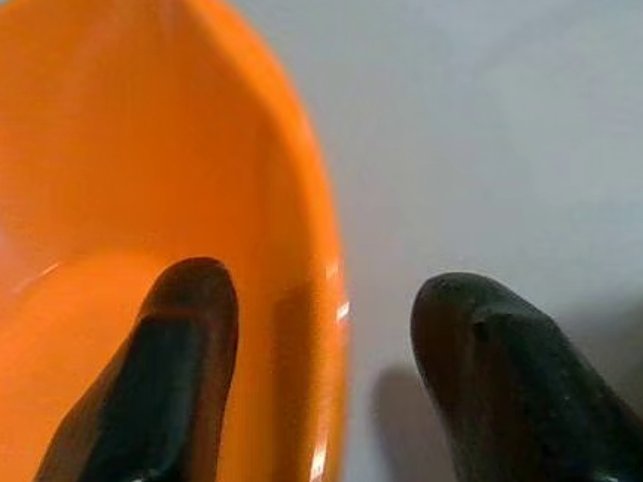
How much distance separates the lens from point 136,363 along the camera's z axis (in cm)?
6.6

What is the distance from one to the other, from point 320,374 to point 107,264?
4.46 inches

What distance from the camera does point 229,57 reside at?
11.6cm

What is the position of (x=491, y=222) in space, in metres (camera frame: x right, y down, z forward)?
(0.036, -0.004, 0.130)

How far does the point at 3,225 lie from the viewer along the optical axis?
0.188 m

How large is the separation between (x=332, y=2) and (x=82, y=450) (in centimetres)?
15.8

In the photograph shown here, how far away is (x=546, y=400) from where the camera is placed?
6.5 cm

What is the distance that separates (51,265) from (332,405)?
137 mm

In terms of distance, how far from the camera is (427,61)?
158mm

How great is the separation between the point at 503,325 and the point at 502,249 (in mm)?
55

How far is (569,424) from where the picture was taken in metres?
0.062

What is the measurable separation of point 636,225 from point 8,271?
177mm

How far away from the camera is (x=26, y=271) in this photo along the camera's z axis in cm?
19.0

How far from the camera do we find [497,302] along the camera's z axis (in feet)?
0.264

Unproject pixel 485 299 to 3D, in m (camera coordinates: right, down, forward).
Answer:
(0.022, 0.008, 0.082)

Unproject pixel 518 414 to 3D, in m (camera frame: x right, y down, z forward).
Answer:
(0.021, 0.019, 0.066)

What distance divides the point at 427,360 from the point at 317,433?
0.022 metres

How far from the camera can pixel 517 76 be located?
0.481 ft
